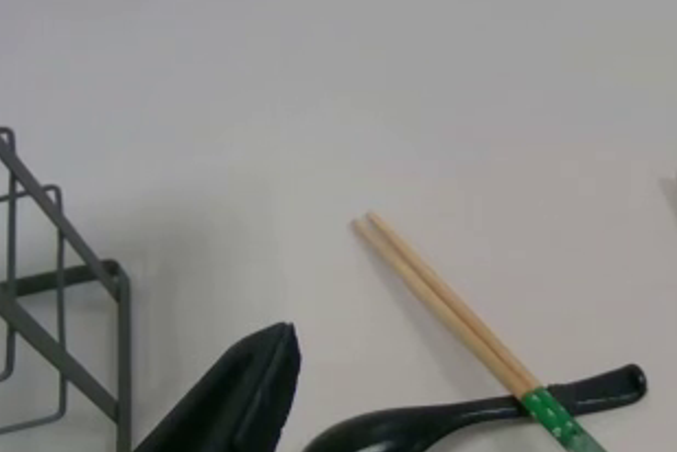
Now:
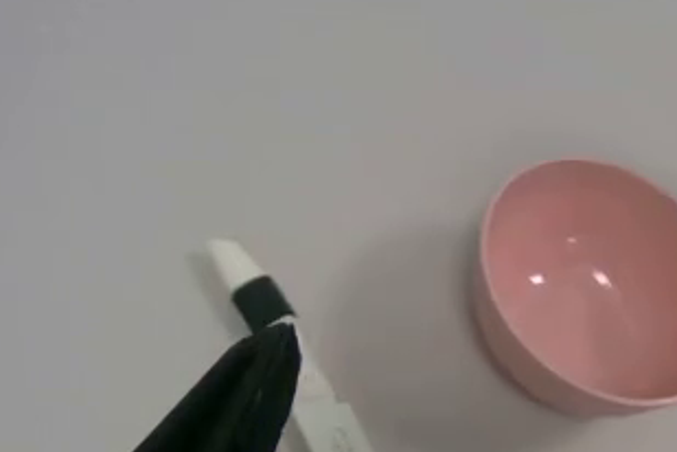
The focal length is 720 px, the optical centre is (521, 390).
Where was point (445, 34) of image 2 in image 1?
out of view
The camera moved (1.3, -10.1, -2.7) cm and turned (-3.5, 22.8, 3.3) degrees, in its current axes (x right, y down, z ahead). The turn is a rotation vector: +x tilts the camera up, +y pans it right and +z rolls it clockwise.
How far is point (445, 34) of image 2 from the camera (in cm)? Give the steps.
Same point in image 1: out of view, so can't triangulate
Estimated depth ≈ 64.7 cm
